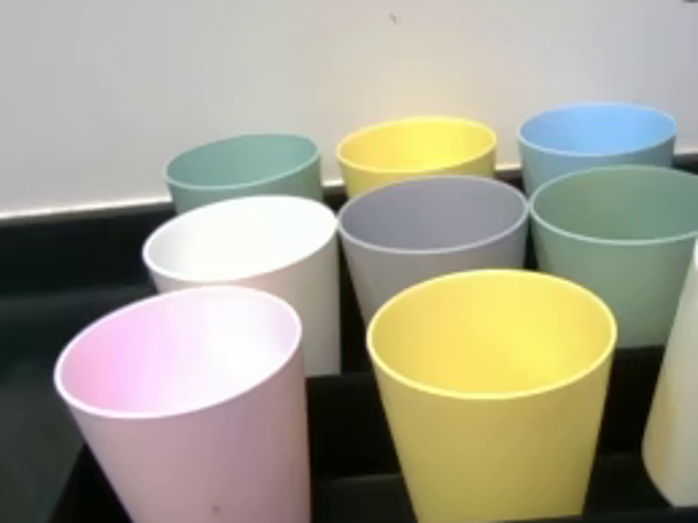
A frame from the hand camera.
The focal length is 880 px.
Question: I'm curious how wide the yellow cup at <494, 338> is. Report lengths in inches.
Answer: 2.8 in.

